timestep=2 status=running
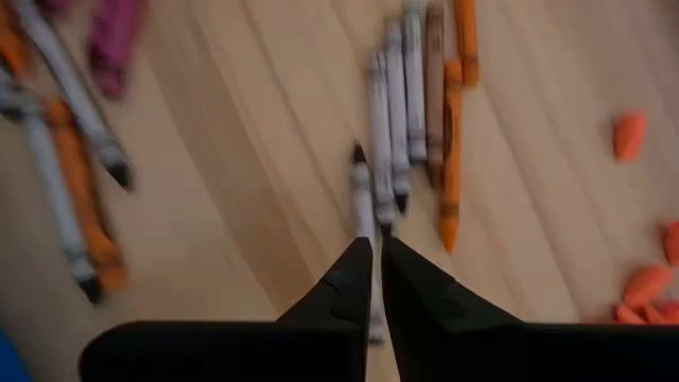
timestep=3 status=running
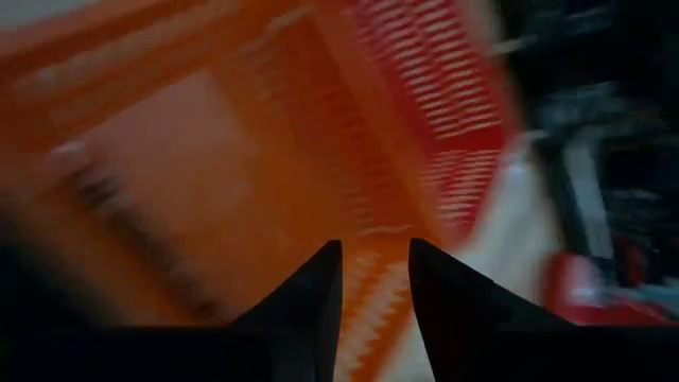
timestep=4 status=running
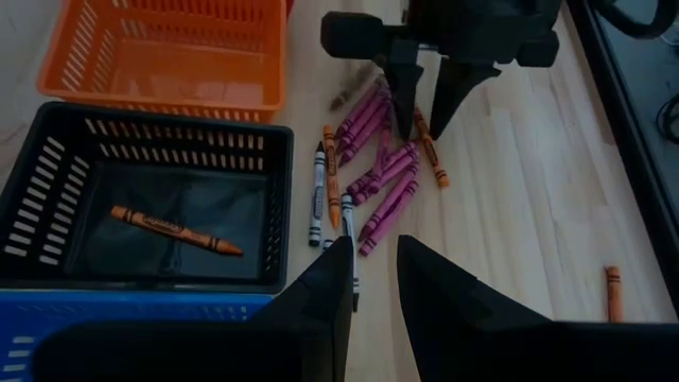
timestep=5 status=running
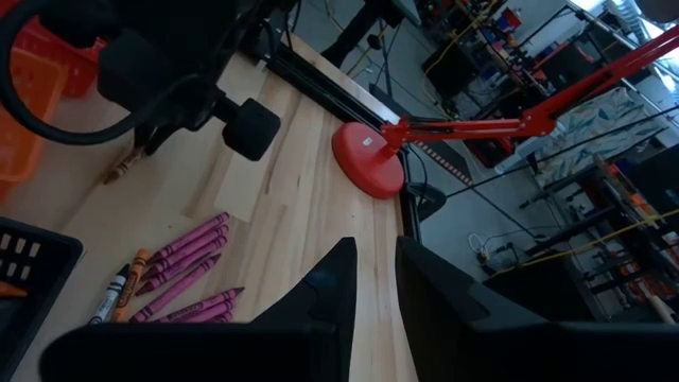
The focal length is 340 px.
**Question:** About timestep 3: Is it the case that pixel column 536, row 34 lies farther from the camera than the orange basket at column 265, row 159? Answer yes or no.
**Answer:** yes

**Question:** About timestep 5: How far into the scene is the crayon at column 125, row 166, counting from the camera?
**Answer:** around 30.5 cm

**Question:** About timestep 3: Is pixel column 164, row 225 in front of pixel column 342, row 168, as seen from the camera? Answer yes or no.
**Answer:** yes

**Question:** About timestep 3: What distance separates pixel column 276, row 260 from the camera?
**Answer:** around 16.9 cm

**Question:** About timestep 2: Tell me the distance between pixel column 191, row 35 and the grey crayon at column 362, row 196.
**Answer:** around 10.7 cm

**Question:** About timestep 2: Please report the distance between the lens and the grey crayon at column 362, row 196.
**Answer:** around 16.2 cm

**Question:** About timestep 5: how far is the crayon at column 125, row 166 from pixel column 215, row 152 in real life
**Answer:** around 10.1 cm

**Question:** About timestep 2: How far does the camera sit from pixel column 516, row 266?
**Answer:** around 17.1 cm

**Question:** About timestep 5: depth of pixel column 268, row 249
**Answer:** around 36.4 cm

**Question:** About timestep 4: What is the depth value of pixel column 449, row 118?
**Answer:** around 30.7 cm

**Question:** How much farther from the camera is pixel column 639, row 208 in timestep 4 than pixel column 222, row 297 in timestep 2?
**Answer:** 20.1 cm

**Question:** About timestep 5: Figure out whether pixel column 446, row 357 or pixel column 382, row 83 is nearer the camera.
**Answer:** pixel column 446, row 357

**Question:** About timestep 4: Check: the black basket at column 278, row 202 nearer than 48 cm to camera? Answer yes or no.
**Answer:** yes

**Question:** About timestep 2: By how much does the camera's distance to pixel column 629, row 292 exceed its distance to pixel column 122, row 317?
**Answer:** around 3.1 cm

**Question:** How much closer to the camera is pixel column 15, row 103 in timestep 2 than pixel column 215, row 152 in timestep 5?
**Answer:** 25.0 cm

